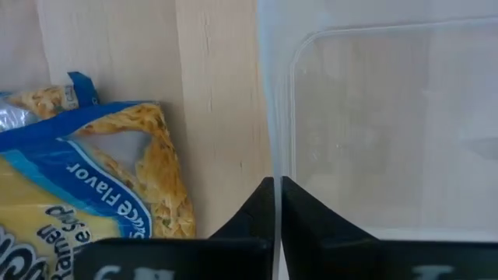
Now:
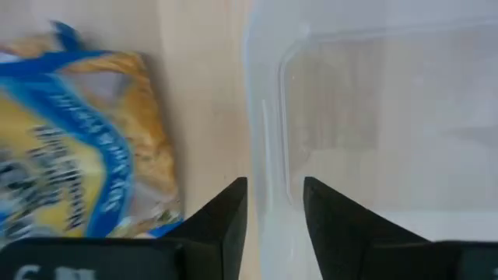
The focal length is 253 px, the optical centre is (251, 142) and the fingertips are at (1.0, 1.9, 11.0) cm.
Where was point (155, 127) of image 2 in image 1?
[176, 185]
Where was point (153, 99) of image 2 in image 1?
[173, 154]
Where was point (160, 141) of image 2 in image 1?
[181, 201]
